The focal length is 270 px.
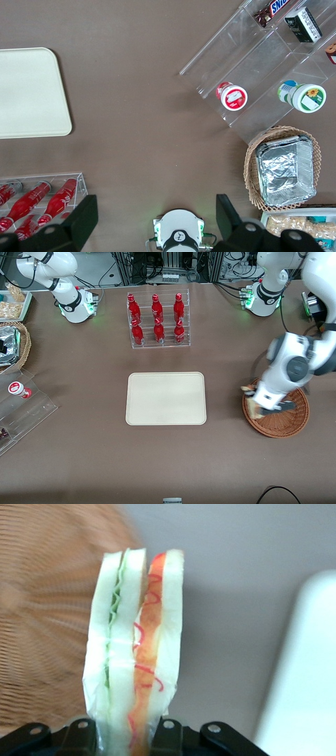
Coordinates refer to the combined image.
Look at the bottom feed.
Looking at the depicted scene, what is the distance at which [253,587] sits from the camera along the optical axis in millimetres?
297

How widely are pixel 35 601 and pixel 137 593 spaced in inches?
7.80

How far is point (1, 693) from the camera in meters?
0.299

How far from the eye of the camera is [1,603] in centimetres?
28.0

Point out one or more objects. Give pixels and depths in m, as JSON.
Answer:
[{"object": "sandwich", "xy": [135, 655], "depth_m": 0.122}]

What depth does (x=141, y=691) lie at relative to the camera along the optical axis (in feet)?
0.389

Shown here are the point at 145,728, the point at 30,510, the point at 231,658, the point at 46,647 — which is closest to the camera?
the point at 145,728

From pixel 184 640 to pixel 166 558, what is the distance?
175mm

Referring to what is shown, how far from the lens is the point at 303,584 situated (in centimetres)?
29.7

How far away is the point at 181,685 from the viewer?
328 mm

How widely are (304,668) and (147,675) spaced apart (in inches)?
10.59

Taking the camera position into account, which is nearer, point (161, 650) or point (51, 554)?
point (161, 650)

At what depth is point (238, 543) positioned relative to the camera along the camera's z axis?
28.2 centimetres

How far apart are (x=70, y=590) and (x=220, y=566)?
166 mm

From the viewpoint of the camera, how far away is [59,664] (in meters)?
0.300

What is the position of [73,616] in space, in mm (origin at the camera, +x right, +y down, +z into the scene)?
(-105, -14, 287)

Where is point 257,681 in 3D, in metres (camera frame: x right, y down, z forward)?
(0.107, 0.062, 0.331)

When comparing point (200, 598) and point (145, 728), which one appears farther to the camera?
point (200, 598)
